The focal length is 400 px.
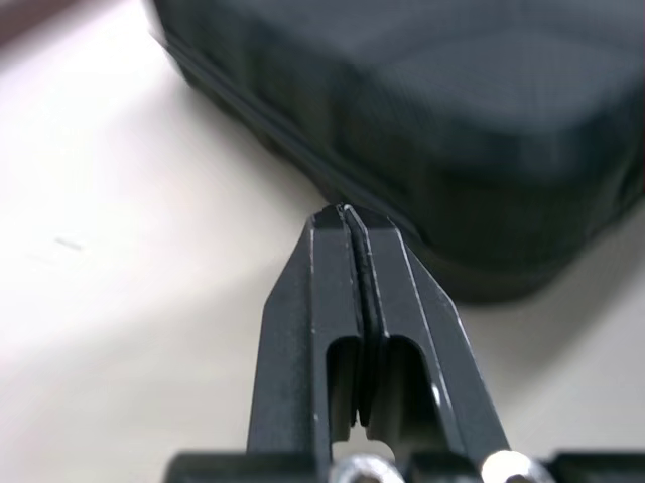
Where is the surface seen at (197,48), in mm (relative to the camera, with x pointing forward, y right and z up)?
(180, -58, 87)

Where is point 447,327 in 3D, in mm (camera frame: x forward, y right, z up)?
(61, 19, -13)

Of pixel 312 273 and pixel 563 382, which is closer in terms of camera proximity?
pixel 312 273

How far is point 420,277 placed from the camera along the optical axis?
0.07 m

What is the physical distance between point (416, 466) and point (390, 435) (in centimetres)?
1.4

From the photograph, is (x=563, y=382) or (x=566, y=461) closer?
(x=566, y=461)

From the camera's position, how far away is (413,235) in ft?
0.36

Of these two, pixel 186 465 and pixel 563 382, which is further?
pixel 563 382

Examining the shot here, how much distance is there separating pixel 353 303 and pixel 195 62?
0.17 m

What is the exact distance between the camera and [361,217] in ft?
0.26

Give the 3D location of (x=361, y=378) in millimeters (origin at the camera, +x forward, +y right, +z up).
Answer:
(63, 6, -22)

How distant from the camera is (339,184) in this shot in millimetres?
130

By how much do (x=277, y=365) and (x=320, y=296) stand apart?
0.01m

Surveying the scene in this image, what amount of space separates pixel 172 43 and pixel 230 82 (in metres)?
0.06

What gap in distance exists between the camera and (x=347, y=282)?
0.212ft

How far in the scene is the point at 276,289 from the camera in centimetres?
6.6

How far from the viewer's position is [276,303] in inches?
2.50

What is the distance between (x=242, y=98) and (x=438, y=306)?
0.13 meters

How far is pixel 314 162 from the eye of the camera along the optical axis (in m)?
0.14

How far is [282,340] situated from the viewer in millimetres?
59
